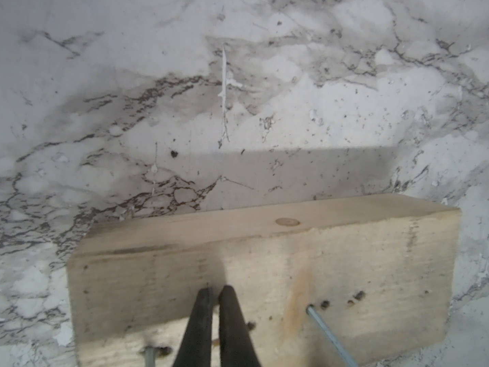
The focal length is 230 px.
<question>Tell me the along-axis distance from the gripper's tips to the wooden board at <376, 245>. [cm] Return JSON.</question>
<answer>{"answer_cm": 1.4}</answer>
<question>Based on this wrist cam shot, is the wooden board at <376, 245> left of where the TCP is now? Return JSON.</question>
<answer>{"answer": false}</answer>
